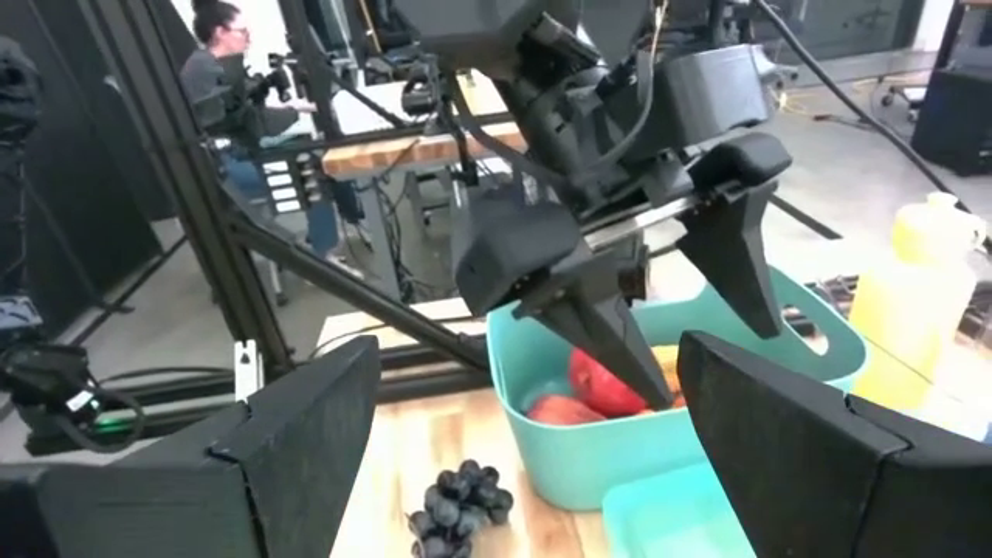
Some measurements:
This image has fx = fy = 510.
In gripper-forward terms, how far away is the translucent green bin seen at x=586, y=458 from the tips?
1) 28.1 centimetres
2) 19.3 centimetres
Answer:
2) 19.3 centimetres
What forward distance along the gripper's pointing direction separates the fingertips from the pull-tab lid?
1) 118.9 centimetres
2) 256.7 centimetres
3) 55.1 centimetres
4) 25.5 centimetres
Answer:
4) 25.5 centimetres
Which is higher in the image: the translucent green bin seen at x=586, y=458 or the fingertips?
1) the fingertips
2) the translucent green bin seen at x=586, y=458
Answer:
1) the fingertips
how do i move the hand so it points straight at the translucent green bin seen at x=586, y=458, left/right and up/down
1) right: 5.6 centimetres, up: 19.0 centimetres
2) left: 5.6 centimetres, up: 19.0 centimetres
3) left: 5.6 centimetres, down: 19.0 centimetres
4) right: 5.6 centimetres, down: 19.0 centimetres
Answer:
4) right: 5.6 centimetres, down: 19.0 centimetres
